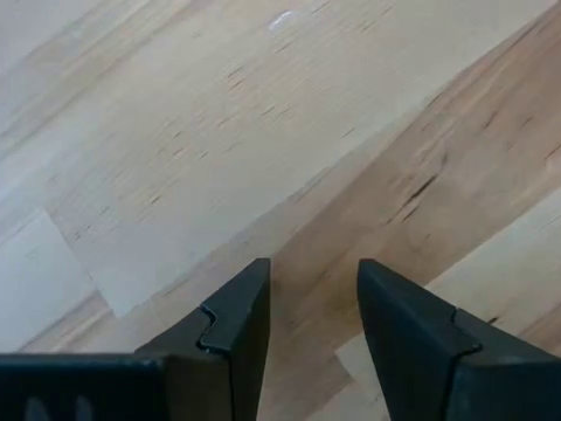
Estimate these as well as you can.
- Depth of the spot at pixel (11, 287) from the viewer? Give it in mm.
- about 114 millimeters
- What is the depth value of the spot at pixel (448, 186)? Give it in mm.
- about 108 millimeters
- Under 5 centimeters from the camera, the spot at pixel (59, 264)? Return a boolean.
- false
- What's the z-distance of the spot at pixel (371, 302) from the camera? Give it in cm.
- about 9.3 centimeters
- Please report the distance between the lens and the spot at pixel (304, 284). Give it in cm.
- about 10.9 centimeters
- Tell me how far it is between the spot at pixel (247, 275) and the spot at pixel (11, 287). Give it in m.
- about 0.077 meters
